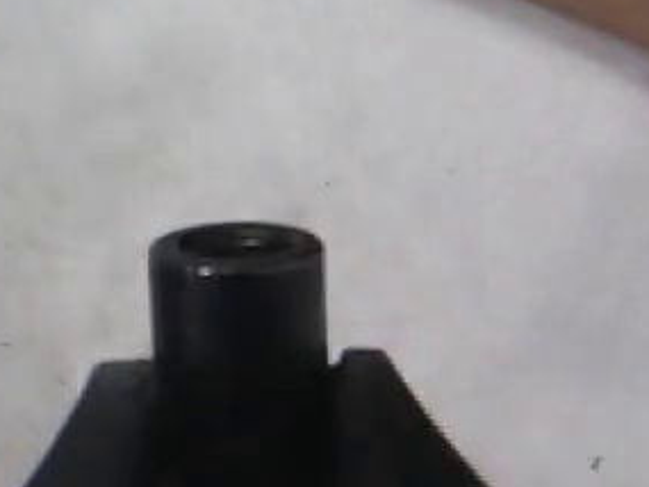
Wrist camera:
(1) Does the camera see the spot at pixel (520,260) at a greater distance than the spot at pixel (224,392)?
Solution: Yes.
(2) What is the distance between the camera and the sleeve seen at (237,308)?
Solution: ~10.2 centimetres.
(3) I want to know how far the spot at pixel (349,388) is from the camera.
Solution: ~10.7 centimetres.
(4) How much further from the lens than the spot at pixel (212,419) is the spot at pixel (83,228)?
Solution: ~10.8 centimetres.
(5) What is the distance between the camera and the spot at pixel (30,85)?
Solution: ~20.9 centimetres.
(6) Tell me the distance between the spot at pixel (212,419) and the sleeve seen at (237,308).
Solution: ~1.1 centimetres.
